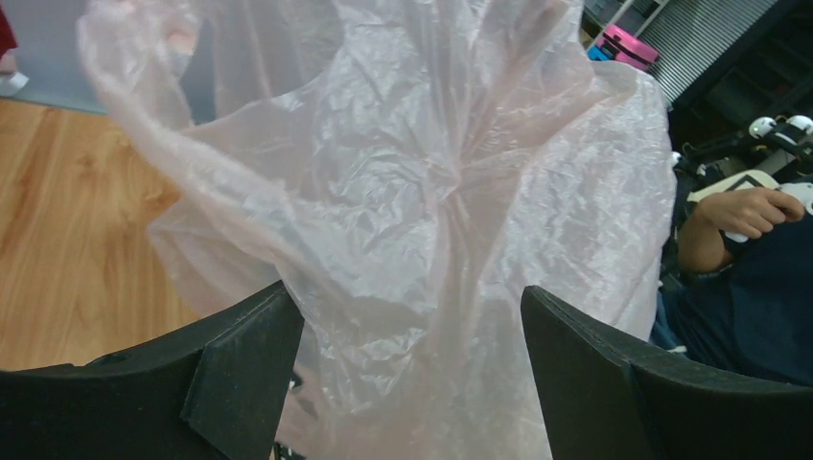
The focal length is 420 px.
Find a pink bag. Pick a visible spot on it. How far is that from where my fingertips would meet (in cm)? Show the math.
Where the fingertips would meet: at (411, 285), depth ≈ 14.9 cm
Pink bag: at (619, 45), depth ≈ 358.2 cm
Forward = object depth − fingertip depth = 358.2 − 14.9 = 343.3 cm
Right of the fingertips ≈ 180.1 cm
Down from the fingertips ≈ -166.9 cm
Total distance = √(forward² + right² + down²) = √(343.3² + 180.1² + (-166.9)²) = 422.1 cm
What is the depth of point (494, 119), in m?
0.206
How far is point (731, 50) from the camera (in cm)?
350.0
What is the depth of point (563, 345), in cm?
10.5
